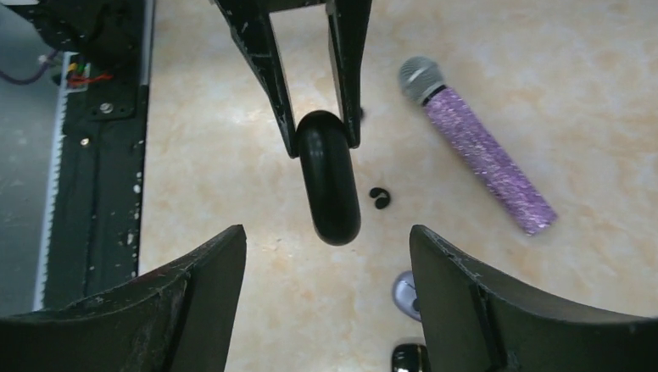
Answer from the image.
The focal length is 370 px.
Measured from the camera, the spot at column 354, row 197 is 6.6 inches away.
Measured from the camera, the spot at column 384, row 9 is 19.0 inches away.
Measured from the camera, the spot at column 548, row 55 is 17.3 inches away.
